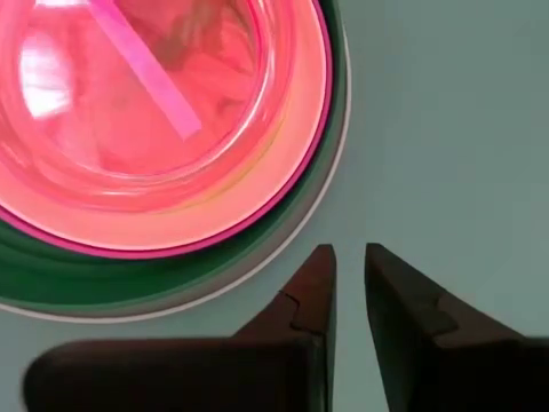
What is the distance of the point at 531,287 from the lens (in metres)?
0.239

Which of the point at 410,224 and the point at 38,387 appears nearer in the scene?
the point at 38,387

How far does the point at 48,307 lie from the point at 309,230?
14.1cm

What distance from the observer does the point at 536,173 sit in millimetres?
245

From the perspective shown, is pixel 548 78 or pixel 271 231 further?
pixel 548 78

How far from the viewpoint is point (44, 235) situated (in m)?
0.191

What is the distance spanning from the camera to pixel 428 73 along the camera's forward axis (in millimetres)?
242

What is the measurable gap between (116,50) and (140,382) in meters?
0.210

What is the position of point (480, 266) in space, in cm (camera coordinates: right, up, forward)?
(13.9, -4.0, 23.7)

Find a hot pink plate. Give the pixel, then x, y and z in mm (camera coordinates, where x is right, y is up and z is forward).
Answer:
(174, 234), at (-51, -14, 197)

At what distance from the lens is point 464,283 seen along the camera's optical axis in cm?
23.5

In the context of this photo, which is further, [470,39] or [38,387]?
[470,39]

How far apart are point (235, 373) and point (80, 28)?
222mm

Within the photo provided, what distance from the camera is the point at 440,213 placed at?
0.779 feet

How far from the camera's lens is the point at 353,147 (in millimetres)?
236

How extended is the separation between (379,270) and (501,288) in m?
0.205

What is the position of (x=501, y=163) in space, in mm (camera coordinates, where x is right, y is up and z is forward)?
(158, 30, 243)

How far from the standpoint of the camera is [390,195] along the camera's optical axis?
9.26 inches
